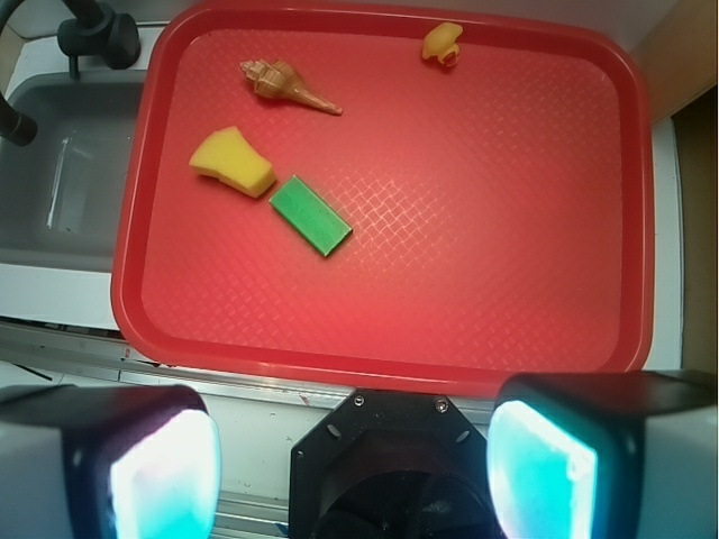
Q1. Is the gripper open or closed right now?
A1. It's open.

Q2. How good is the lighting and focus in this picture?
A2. The scene is reasonably sharp and well lit, though the gripper's fingertips are blown out with a bright bluish glow.

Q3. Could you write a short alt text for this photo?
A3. A red tray beside a grey sink holds a spiral shell, a small yellow duck-like toy, a yellow sponge-like piece and a green block, with a gripper in front.

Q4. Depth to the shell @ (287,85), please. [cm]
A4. ~31.6 centimeters

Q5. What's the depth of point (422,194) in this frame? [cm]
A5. ~31.9 centimeters

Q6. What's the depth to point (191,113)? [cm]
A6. ~33.1 centimeters

